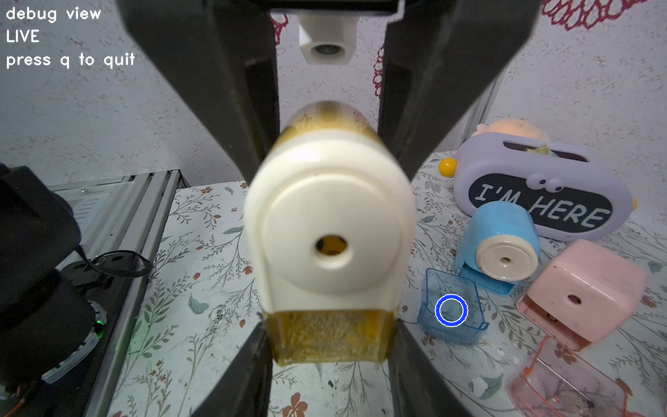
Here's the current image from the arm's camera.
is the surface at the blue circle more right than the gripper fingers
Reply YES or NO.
YES
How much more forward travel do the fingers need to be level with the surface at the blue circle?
About 11.3 cm.
